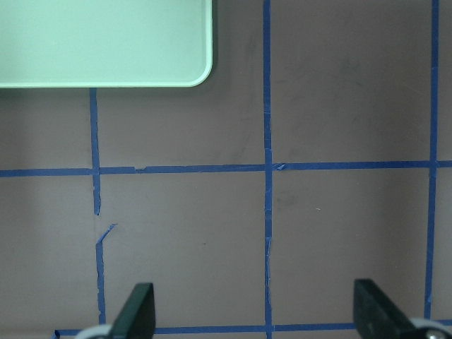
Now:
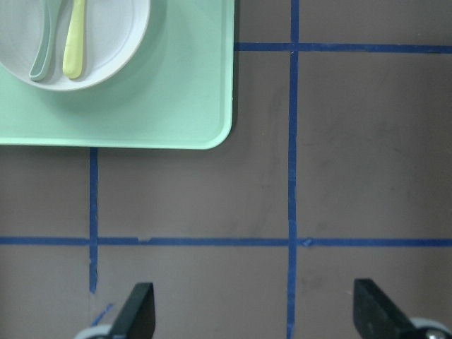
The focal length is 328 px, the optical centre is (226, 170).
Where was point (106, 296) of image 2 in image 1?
[109, 218]
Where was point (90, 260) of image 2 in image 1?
[94, 188]
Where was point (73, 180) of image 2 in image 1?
[76, 118]
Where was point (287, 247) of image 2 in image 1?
[263, 171]
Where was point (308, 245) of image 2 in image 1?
[282, 169]
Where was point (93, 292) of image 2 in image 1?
[97, 214]
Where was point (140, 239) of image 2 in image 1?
[136, 168]
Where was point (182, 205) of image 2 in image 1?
[172, 138]
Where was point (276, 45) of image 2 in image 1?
out of view
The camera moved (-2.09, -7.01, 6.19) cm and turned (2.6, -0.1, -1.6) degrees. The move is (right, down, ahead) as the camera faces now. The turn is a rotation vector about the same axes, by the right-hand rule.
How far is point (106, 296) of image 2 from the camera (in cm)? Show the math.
Same point in image 1: (109, 218)
Lens distortion: small
Without the rotation = (109, 218) rotated by (-2.6, 0.1, 1.6) degrees = (107, 230)
Disparity in y = 230 - 296 = -66 px
Pixels from centre = 230 - 170 = 60 px
Depth = (focal length * move down - pixels from centre * move ahead) / disparity = (328 * (-7.01) - 60 * 6.19) / (-66) = (-2299.28 - 371.4) / (-66) = -2670.68 / (-66) = 40.5 cm
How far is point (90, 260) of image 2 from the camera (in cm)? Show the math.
Same point in image 1: (94, 188)
Lens distortion: small
Without the rotation = (94, 188) rotated by (-2.6, 0.1, 1.6) degrees = (94, 199)
Disparity in y = 199 - 260 = -61 px
Pixels from centre = 199 - 170 = 29 px
Depth = (focal length * move down - pixels from centre * move ahead) / disparity = (328 * (-7.01) - 29 * 6.19) / (-61) = (-2299.28 - 179.51) / (-61) = -2478.79 / (-61) = 40.6 cm
